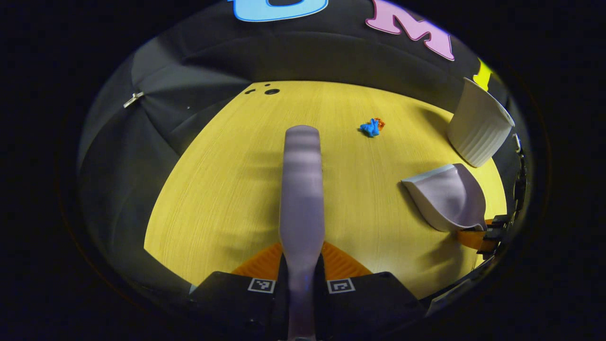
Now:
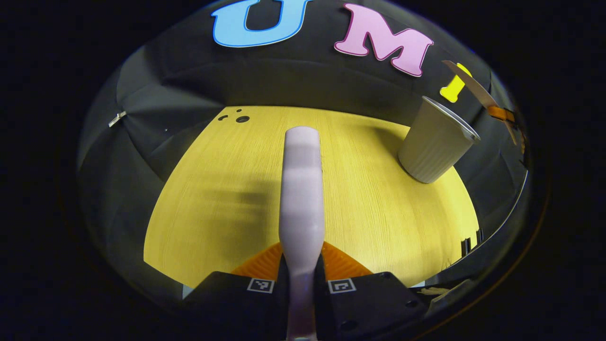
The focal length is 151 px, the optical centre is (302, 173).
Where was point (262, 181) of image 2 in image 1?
hidden
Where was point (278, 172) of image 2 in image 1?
hidden
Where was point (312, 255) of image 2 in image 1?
on the gripper
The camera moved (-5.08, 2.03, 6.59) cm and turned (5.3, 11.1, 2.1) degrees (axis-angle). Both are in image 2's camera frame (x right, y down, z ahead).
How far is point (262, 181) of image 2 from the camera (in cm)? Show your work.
In image 1: hidden, so can't triangulate
Estimated depth ≈ 34.0 cm
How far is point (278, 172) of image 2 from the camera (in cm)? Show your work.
In image 1: hidden, so can't triangulate
Estimated depth ≈ 36.1 cm
